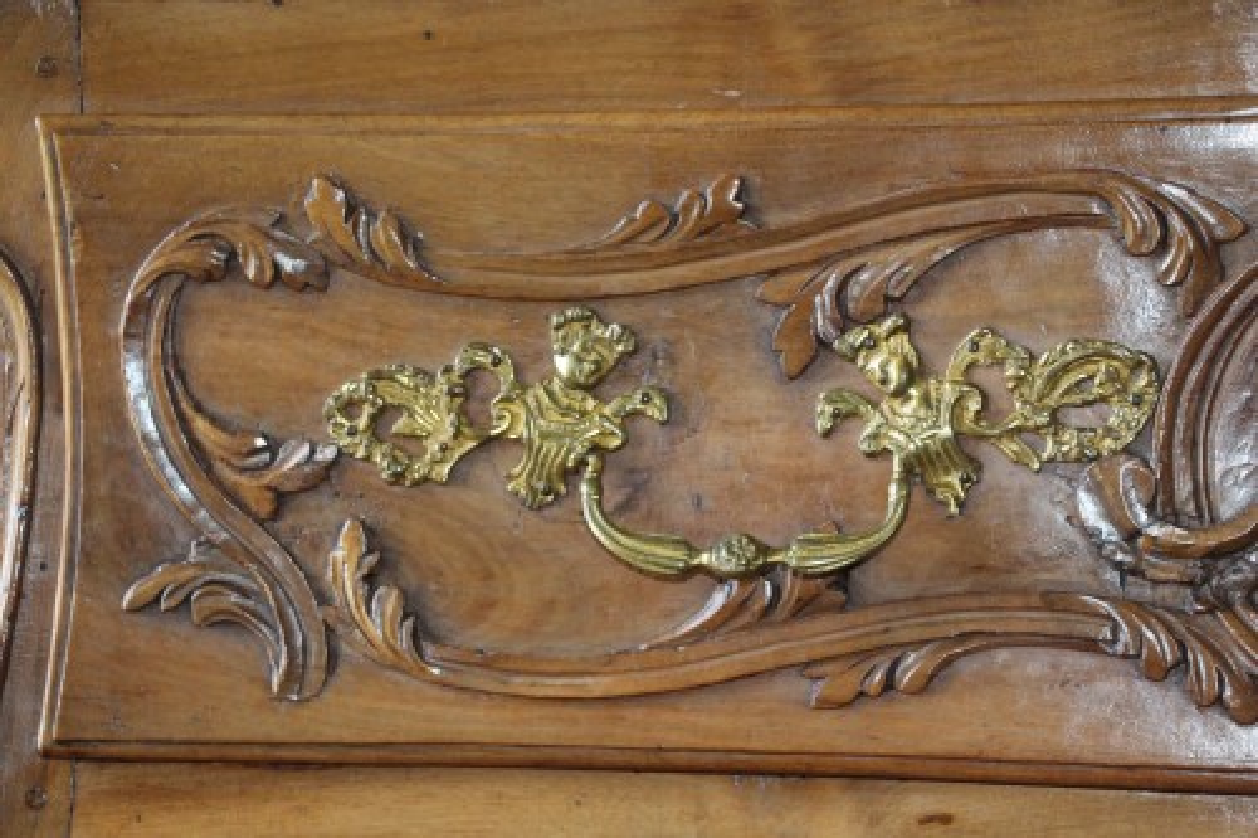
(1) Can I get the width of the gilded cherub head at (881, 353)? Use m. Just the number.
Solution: 0.024
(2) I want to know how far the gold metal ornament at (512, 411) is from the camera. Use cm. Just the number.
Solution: 82.5
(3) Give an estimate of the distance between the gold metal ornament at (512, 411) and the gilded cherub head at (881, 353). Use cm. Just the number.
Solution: 11.1
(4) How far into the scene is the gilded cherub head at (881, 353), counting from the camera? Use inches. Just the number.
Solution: 31.9
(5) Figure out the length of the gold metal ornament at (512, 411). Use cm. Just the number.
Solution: 9.9
